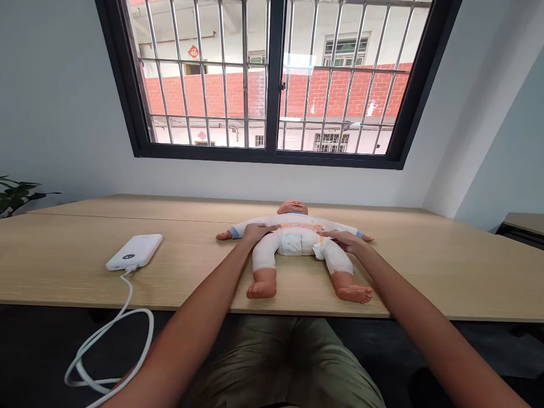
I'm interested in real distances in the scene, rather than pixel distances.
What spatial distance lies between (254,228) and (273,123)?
73.4cm

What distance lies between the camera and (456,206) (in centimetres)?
80.9

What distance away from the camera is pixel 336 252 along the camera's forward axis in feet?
1.321

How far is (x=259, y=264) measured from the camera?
1.228ft

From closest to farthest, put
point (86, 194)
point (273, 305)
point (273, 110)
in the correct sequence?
point (273, 305), point (273, 110), point (86, 194)

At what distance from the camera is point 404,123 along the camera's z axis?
843mm

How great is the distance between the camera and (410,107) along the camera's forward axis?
2.658 feet

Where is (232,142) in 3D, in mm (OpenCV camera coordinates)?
(-1015, -2132, 4799)

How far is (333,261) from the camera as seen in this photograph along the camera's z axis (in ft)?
1.245

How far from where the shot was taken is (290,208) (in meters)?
0.629

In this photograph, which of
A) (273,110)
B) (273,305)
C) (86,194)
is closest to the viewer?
(273,305)

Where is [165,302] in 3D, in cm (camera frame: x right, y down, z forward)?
(-18.4, 22.9, 33.1)

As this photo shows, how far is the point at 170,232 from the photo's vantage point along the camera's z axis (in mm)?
603

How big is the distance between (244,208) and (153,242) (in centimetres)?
37.9

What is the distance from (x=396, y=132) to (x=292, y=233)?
3.056 feet

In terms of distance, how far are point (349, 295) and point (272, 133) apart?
3.029ft

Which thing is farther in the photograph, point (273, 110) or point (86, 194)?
point (86, 194)

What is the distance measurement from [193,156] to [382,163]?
1012 millimetres

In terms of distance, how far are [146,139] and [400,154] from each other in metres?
1.330

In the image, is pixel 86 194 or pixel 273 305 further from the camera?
pixel 86 194

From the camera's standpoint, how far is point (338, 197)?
1.520 meters

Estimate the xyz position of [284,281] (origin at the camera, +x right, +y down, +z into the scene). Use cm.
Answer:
(2.8, 22.2, 38.9)
